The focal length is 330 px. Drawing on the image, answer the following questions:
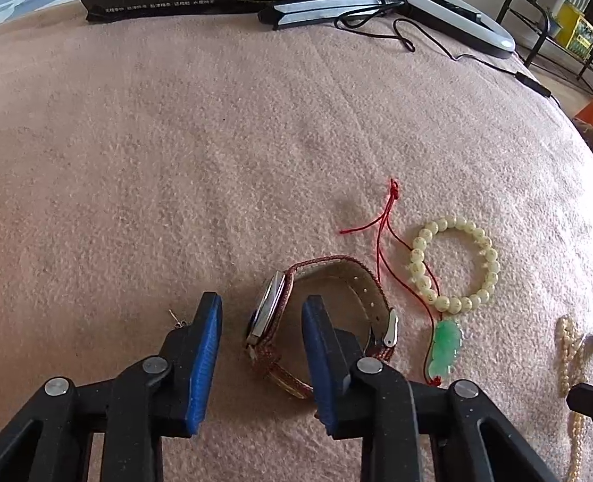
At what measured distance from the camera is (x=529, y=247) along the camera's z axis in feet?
0.609

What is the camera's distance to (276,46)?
236 millimetres

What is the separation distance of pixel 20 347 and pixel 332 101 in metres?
0.232

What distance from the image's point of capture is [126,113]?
17.2 cm

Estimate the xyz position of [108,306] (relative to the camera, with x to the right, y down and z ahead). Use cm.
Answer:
(-7.7, 2.9, 11.9)

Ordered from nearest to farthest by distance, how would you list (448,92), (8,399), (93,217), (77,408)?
1. (77,408)
2. (8,399)
3. (93,217)
4. (448,92)

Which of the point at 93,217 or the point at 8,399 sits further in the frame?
the point at 93,217

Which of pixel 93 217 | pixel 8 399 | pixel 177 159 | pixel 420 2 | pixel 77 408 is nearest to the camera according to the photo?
pixel 77 408

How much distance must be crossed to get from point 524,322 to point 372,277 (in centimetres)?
11.3

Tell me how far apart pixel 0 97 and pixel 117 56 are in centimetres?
10.6

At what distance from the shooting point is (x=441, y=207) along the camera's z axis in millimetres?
183

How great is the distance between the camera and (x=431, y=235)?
16.6 cm

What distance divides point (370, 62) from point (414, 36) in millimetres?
124

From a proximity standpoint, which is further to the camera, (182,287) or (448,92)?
(448,92)

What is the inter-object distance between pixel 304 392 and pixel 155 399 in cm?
6.0

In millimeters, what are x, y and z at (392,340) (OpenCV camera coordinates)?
(37, 38, 118)

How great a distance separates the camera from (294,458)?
0.350 feet

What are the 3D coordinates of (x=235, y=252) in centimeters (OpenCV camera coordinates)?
(-2.7, 0.5, 14.3)

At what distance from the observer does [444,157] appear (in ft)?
0.674

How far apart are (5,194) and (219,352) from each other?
14.9 centimetres

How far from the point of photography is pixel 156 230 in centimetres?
14.0

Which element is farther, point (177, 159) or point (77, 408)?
point (177, 159)

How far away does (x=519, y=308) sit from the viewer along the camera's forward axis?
0.521 feet
